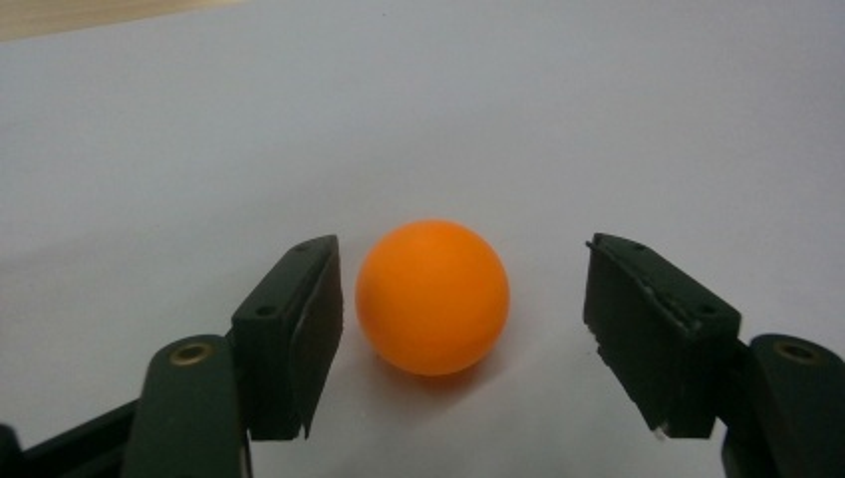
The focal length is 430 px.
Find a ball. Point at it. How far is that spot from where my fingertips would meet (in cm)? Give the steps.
Where the fingertips would meet: at (459, 267), depth ≈ 11.4 cm
Ball: at (431, 297), depth ≈ 9.9 cm
Forward = object depth - fingertip depth = 9.9 - 11.4 = -1.5 cm
Right of the fingertips ≈ -0.8 cm
Down from the fingertips ≈ 0.6 cm
Total distance = sqrt(forward^2 + right^2 + down^2) = sqrt((-1.5)^2 + (-0.8)^2 + 0.6^2) = 1.8 cm
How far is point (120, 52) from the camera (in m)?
0.188
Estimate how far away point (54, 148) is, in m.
0.156
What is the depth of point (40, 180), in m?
0.148
